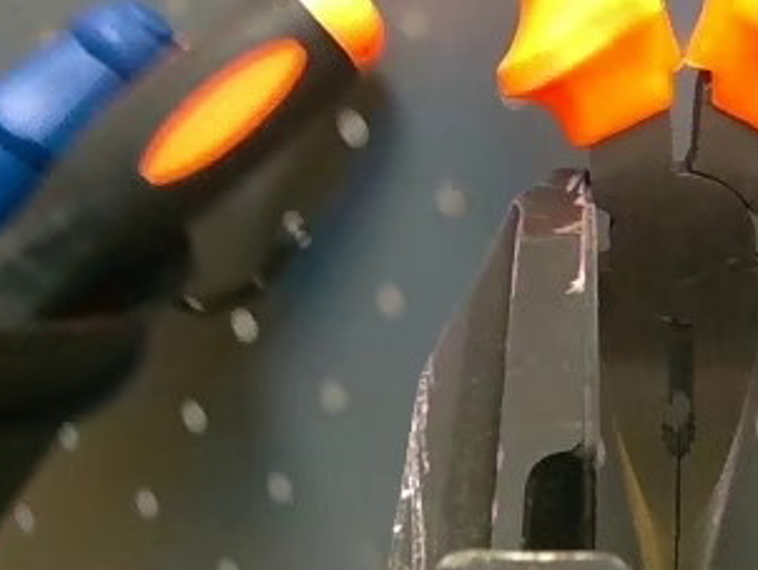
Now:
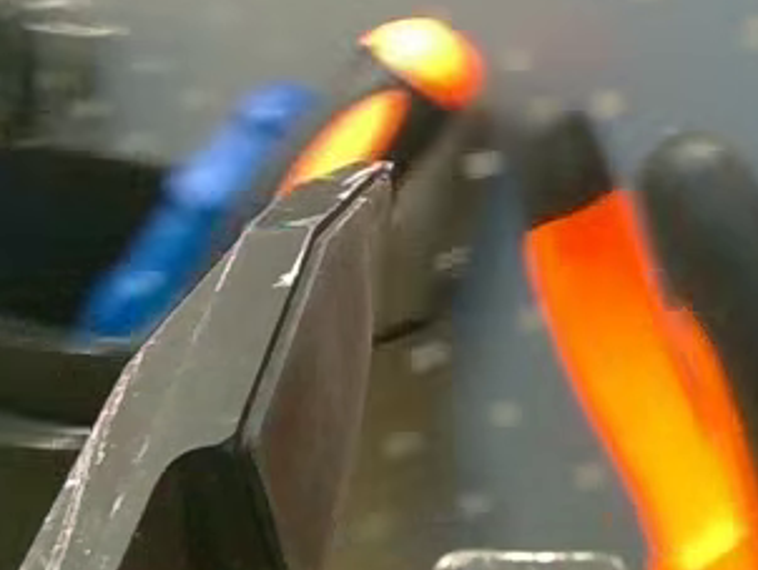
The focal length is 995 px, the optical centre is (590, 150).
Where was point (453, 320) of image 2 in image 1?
[276, 292]
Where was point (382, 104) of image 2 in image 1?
[289, 52]
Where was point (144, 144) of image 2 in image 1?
out of view
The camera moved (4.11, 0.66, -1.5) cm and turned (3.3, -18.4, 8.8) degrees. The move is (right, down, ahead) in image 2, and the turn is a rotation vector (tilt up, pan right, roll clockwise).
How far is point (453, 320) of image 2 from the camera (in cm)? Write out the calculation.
Match in image 1: (276, 292)
Lens distortion: small
With the camera's turn undone = (276, 292) rotated by (-3.3, 18.4, -8.8) degrees = (631, 365)
Parallax in x = 631 - 453 = 178 px
Pixels from centre = 631 - 590 = 41 px
Depth = (focal length · move right - pixels from centre · move ahead) / parallax = (995 · 4.11 - 41 · (-1.5)) / 178 = (4089.45 - (-61.5)) / 178 = 4150.95 / 178 = 23.3 cm
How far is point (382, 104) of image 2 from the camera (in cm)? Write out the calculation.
Match in image 1: (289, 52)
Lens distortion: small
With the camera's turn undone = (289, 52) rotated by (-3.3, 18.4, -8.8) degrees = (610, 134)
Parallax in x = 610 - 382 = 228 px
Pixels from centre = 610 - 590 = 20 px
Depth = (focal length · move right - pixels from centre · move ahead) / parallax = (995 · 4.11 - 20 · (-1.5)) / 228 = (4089.45 - (-30)) / 228 = 4119.45 / 228 = 18.1 cm
